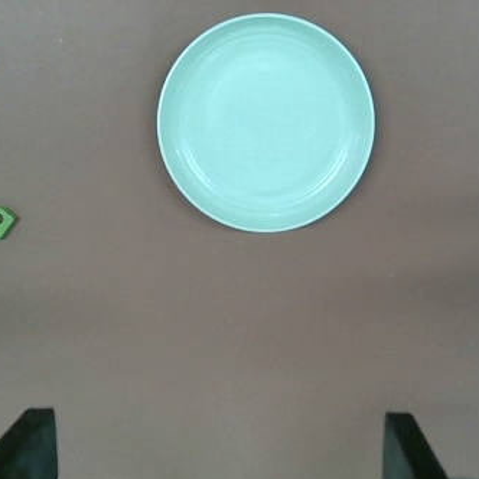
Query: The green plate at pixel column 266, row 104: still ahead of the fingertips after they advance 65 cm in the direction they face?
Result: no
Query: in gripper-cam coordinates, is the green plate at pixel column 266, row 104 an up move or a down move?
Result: up
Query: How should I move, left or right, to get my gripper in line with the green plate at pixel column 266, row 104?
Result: right
